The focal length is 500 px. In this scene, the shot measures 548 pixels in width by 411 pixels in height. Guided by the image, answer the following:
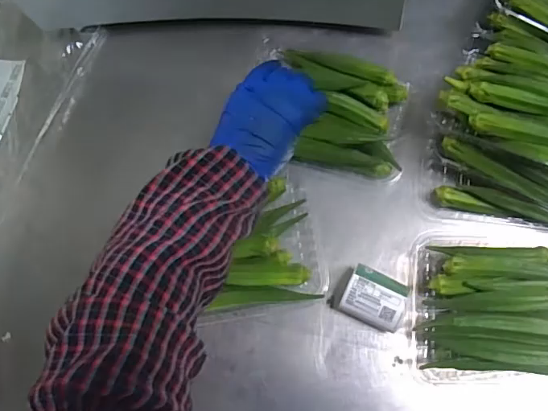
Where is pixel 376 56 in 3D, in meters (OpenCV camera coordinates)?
(0.110, -0.176, 0.551)

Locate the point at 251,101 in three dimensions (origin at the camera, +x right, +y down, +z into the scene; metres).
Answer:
(-0.022, -0.089, 0.420)

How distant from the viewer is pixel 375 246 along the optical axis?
0.501 metres

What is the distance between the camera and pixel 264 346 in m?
0.494

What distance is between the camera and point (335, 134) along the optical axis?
0.511m

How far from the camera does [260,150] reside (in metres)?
0.420

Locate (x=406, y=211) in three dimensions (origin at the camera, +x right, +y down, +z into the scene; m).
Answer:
(0.139, 0.005, 0.510)

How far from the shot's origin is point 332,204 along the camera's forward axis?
51.6cm

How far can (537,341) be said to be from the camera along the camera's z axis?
1.276 feet

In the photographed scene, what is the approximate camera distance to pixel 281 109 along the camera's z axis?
0.426 m

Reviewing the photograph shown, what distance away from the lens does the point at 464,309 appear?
418mm

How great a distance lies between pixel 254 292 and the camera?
478 millimetres
